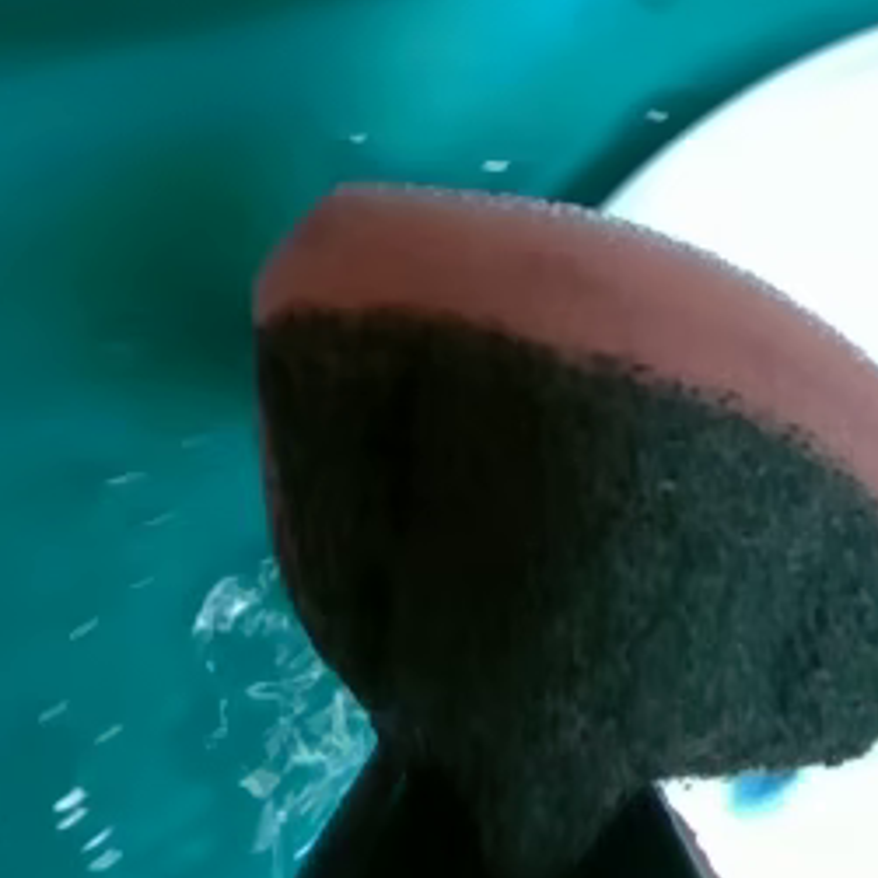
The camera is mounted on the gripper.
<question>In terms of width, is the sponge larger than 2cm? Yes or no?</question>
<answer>yes</answer>
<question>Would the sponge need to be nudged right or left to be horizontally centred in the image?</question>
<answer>left</answer>
